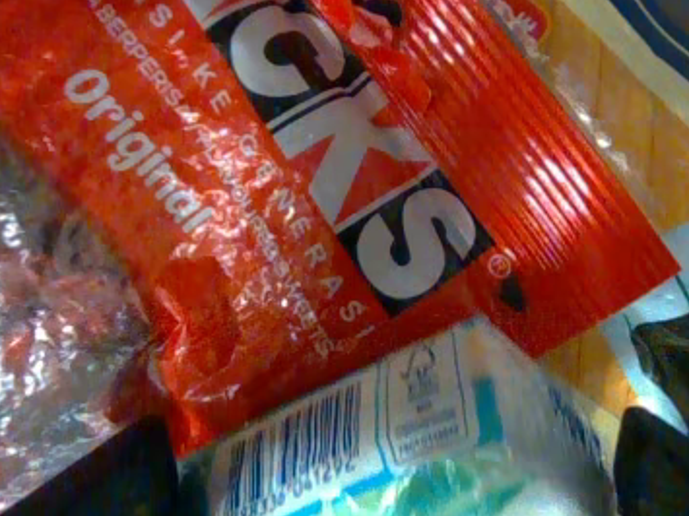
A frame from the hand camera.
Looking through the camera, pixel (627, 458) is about 9.0 centimeters away.
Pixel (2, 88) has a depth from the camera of 10.6 centimeters.
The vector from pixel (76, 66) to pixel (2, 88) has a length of 1.3 centimeters.
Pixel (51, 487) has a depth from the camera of 7.5 centimeters.
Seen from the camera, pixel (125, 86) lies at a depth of 10.3 centimeters.
